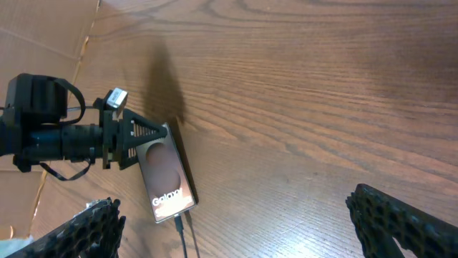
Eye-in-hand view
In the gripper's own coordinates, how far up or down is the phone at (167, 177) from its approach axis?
In gripper coordinates, the vertical correction needed to align with the phone at (167, 177) is 175 mm down.

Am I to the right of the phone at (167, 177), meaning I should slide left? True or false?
true

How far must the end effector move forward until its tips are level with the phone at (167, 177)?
Counting only the direction the gripper points, the phone at (167, 177) is ahead of the jaw tips by 260 mm.

